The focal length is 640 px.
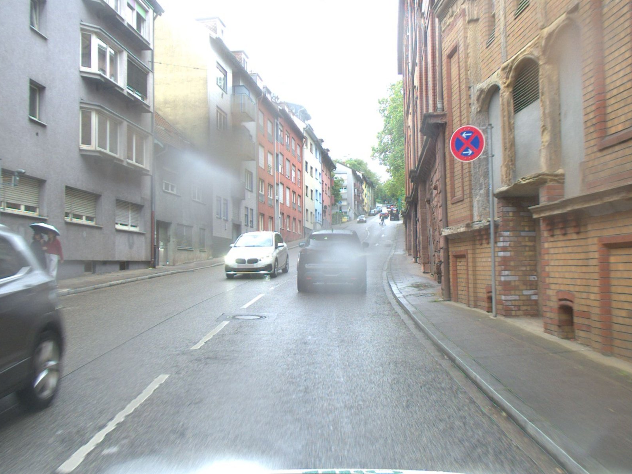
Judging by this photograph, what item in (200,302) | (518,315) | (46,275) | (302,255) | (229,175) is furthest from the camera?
(229,175)

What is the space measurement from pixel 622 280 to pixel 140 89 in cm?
2387

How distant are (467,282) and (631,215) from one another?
6016mm

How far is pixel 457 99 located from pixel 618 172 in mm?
6346

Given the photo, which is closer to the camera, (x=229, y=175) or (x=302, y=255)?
(x=302, y=255)

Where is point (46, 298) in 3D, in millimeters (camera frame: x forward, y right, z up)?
(5571, -2345, -511)

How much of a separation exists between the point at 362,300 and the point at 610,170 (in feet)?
29.1

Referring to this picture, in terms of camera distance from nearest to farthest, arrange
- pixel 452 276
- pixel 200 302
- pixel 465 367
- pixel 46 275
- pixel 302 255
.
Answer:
pixel 46 275 < pixel 465 367 < pixel 452 276 < pixel 200 302 < pixel 302 255

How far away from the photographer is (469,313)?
11.2 metres

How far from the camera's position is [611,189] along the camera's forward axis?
676cm

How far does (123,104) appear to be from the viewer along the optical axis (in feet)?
87.2

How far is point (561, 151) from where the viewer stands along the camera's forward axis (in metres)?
8.98

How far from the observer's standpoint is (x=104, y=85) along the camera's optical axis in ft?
80.6

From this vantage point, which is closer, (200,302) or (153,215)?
(200,302)

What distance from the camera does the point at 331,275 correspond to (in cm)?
1570

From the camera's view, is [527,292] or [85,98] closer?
[527,292]

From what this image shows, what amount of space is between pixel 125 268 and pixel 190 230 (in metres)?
7.89

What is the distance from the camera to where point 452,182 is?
13.4m

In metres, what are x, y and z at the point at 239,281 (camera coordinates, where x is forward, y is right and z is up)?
(20.34, -2.45, -1.36)

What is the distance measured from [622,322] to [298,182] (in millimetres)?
64562

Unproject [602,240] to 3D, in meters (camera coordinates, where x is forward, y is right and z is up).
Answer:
(7.42, 3.34, -0.04)

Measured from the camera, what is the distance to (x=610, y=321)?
722cm

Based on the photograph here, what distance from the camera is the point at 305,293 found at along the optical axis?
16121 millimetres
